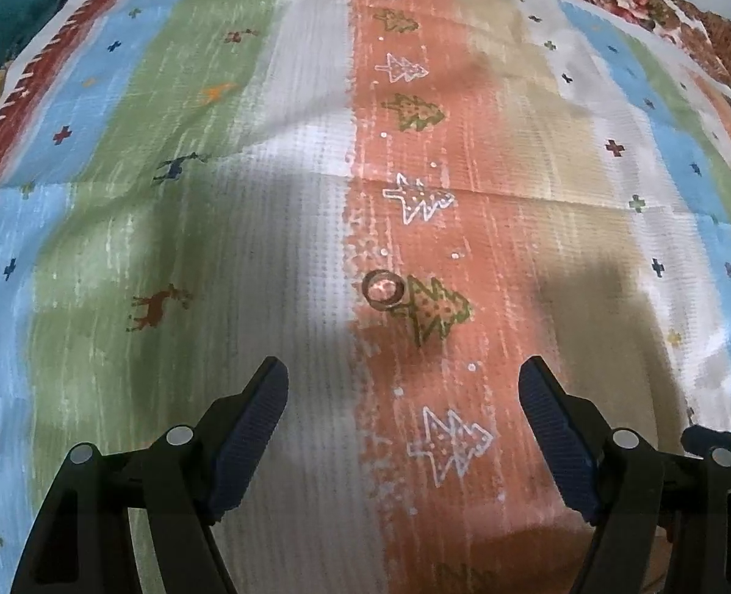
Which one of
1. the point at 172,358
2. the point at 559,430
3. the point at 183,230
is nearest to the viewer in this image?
the point at 559,430

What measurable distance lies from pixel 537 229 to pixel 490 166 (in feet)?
0.177

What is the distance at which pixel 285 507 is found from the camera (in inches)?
5.73

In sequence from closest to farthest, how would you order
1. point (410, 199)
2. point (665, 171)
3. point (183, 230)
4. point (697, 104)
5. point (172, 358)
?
1. point (172, 358)
2. point (183, 230)
3. point (410, 199)
4. point (665, 171)
5. point (697, 104)

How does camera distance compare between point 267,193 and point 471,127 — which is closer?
point 267,193

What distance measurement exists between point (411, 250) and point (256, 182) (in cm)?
9.5

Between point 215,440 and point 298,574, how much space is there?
4.19 inches

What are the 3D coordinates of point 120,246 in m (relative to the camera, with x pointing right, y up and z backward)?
(-0.136, 0.024, -0.174)

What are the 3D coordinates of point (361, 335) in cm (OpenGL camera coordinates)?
(-0.2, -1.9, -18.3)

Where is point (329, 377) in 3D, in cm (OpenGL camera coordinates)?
(-1.7, -3.8, -17.3)

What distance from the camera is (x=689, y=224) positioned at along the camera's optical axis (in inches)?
9.62

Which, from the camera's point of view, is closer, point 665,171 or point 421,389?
point 421,389

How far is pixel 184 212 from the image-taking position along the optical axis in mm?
185

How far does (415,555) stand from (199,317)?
152 mm

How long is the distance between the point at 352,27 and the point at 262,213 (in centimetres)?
20.8

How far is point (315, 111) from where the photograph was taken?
223 millimetres

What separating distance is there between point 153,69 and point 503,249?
300 millimetres

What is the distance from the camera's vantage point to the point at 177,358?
16.3cm

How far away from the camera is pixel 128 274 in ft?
0.562

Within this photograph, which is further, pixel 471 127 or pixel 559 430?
pixel 471 127

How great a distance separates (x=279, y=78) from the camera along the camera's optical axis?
0.233m

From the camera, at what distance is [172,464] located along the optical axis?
0.068 meters

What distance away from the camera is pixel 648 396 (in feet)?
0.618
